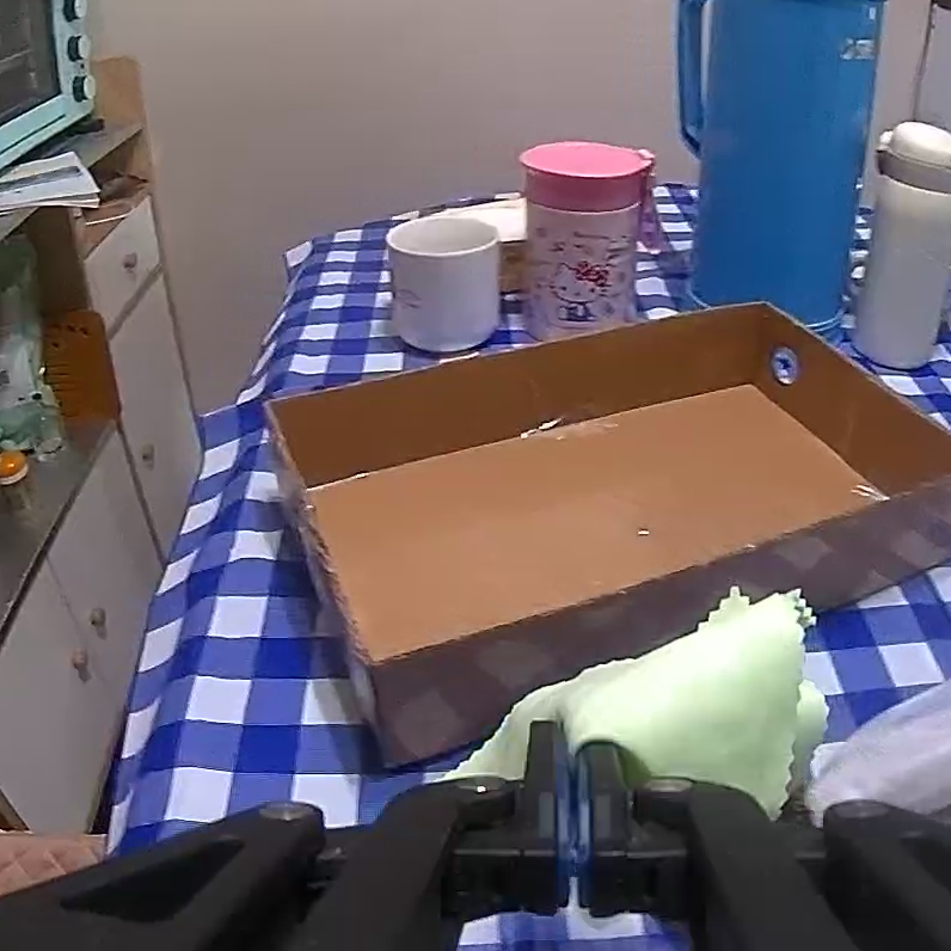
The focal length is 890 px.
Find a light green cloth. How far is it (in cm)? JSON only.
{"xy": [700, 694], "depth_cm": 14.8}
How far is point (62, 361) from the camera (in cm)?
105.2
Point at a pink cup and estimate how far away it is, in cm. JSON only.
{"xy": [582, 246], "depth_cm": 60.8}
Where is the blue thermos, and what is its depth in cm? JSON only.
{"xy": [778, 115], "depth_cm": 55.2}
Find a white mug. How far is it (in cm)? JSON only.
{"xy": [445, 282], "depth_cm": 60.1}
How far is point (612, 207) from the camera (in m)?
0.594
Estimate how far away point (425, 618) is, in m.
0.429
